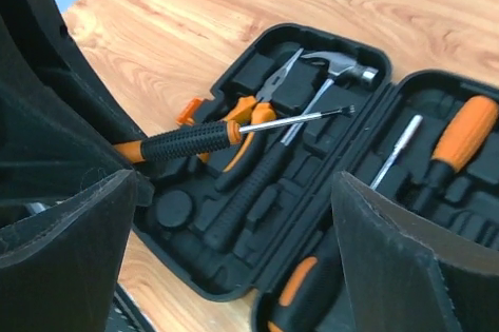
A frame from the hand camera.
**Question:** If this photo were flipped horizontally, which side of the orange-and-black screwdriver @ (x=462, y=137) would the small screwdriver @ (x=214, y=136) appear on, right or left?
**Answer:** right

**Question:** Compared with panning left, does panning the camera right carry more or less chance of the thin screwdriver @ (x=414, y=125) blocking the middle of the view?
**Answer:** more

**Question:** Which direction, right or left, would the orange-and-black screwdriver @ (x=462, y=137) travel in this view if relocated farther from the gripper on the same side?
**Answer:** right

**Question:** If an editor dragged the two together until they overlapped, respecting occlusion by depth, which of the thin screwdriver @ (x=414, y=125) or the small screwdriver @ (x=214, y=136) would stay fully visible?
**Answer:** the small screwdriver

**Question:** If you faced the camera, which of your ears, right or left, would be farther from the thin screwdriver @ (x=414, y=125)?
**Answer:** right

